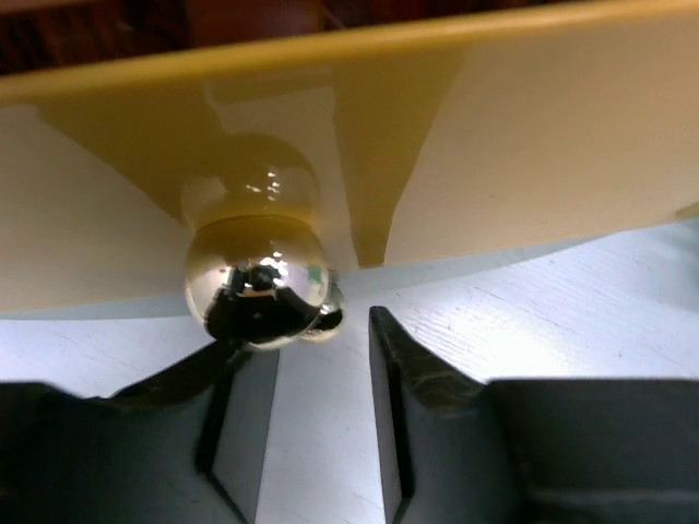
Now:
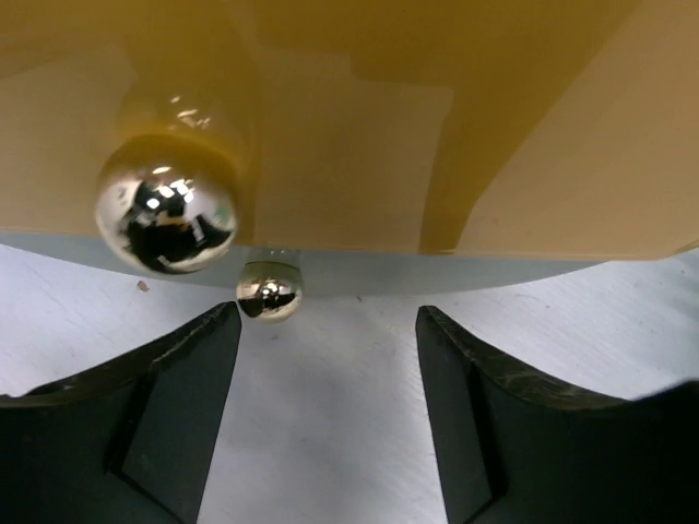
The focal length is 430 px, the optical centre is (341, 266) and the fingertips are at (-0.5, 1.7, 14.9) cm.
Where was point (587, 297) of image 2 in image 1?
[587, 247]
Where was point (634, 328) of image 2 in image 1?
[632, 268]
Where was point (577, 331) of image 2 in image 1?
[582, 280]
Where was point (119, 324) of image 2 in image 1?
[140, 350]
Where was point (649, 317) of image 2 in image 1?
[645, 256]
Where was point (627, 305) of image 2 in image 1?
[624, 248]
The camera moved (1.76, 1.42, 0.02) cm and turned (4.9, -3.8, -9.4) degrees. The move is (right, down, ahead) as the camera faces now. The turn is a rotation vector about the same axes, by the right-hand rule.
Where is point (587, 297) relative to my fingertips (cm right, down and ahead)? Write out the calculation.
In image 1: (587, 247)
Lens distortion: small
Corrected for the turn = (587, 247) rotated by (-4.9, 3.8, 9.4) degrees = (624, 328)
Disparity in x = 624 − 587 = 37 px
Pixels from centre = 624 − 341 = 283 px
Depth = (focal length × move right − pixels from centre × move ahead) ÷ disparity = (430 × 1.76 − 283 × 0.02) ÷ 37 = (756.8 − 5.66) ÷ 37 = 751.14 ÷ 37 = 20.3 cm
Right of the camera = (x − centre x) × depth ÷ focal length = (587 − 341) × 20.3 ÷ 430 = 11.6 cm
Down from the camera = (y − centre y) × depth ÷ focal length = (297 − 266) × 20.3 ÷ 430 = 1.5 cm
From the fingertips = (right, down, depth) − fingertips = (11.6, 1.5, 20.3) − (-0.5, 1.7, 14.9) = (12.1, -0.2, 5.4) cm
Between the fingers? no
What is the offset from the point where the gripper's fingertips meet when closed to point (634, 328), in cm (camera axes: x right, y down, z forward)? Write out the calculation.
In image 1: (632, 268)
Lens distortion: small
Corrected for the turn = (632, 268) rotated by (-4.9, 3.8, 9.4) degrees = (671, 359)
Disparity in x = 671 − 634 = 37 px
Pixels from centre = 671 − 341 = 330 px
Depth = (focal length × move right − pixels from centre × move ahead) ÷ disparity = (430 × 1.76 − 330 × 0.02) ÷ 37 = (756.8 − 6.6) ÷ 37 = 750.2 ÷ 37 = 20.3 cm
Right of the camera ≈ 14.0 cm
Down from the camera ≈ 3.0 cm
From the fingertips = (right, down, depth) − fingertips = (14.0, 3.0, 20.3) − (-0.5, 1.7, 14.9) = (14.5, 1.3, 5.4) cm
Between the fingers? no
